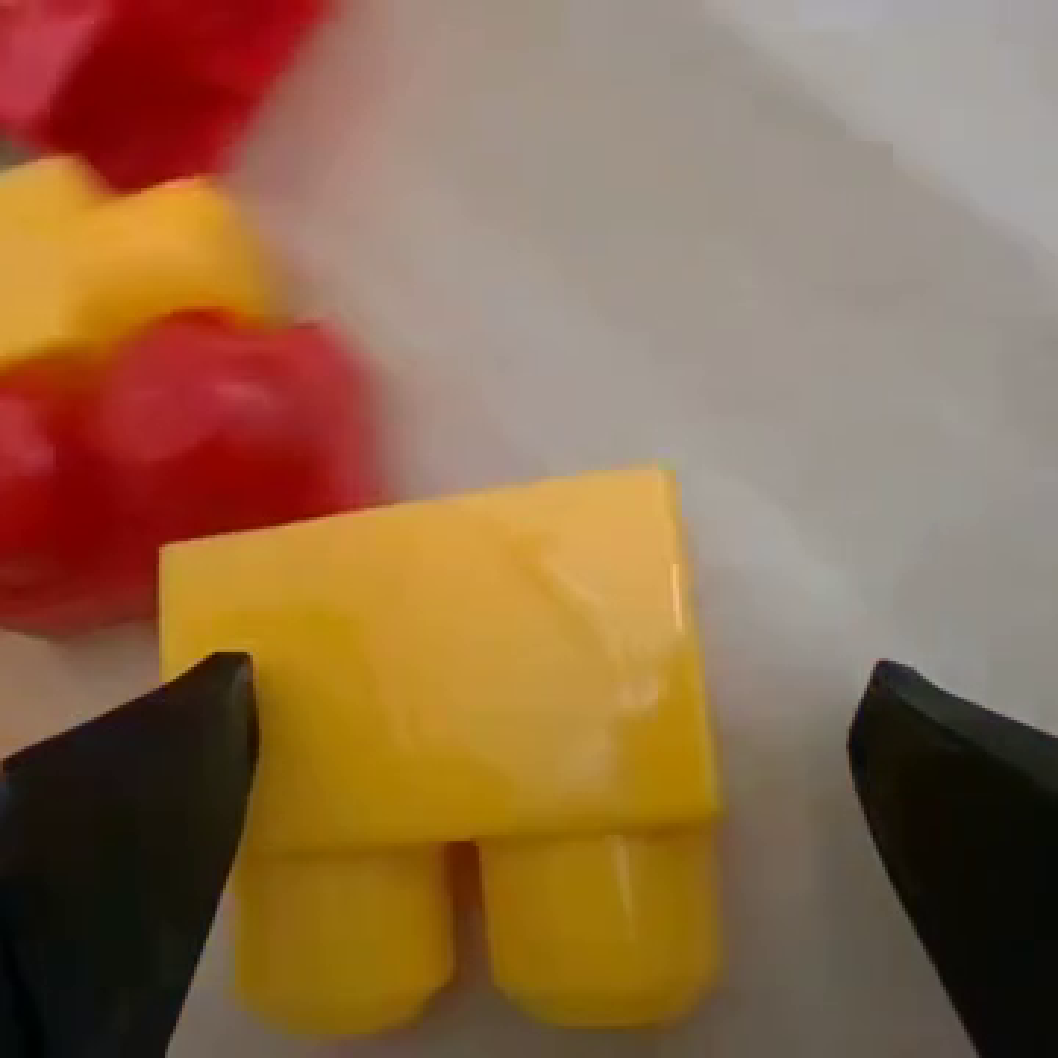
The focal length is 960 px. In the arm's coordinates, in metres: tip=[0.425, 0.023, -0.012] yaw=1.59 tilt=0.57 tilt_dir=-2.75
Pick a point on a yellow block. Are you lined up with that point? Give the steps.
Yellow block: pixel (445, 697)
Spot straight below the gripper: (565, 694)
Gap right in the image ≈ -0.011 m
Gap up in the image ≈ 0.000 m
Image right, in the arm's axes = (cos(yaw), sin(yaw)) = (cos(1.59), sin(1.59)) = (-0.019, 1.000)
Image up, in the arm's axes = (-sin(yaw), cos(yaw)) = (-1.000, -0.019)
Move = gap right × image right + gap up × image up = -0.011 × (-0.019, 1.000) + 0.000 × (-1.000, -0.019) = (0.000, -0.011) m
Target = tip + move = (0.425, 0.023) + (0.000, -0.011) = (0.425, 0.012) m
Length of the move = √(0.000² + (-0.011)²) = 0.011 m
Lined up (within 0.02 m)? 0.011 < 0.02, so yes
